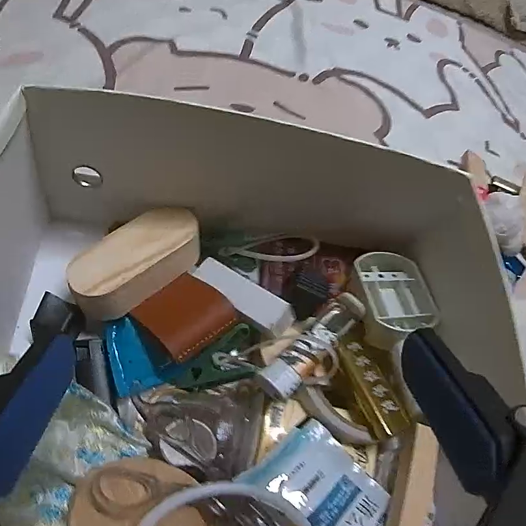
Pushed sideways the long way to the frame's border, which border does the oval wooden box located at <133, 257> hit, right or left? Return JSON. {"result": "right"}
Taking max over x of the image's centre point and the oval wooden box located at <133, 257>, which would be picked, the centre or the object? Return JSON. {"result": "the centre"}
